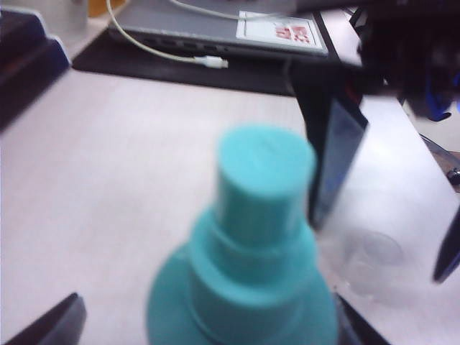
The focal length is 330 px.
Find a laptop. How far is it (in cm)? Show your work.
Position in the image: (165, 25)
Opposite edges: (123, 29), (319, 29)
Size in the image = 319 - 123 = 196 px
Actual size ≈ 20.6 cm
Depth = focal length × actual size / size in the image = 330 × 20.6 / 196 = 34.7 cm
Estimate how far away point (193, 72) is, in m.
0.303
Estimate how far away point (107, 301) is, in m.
0.144
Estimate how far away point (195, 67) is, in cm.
31.2
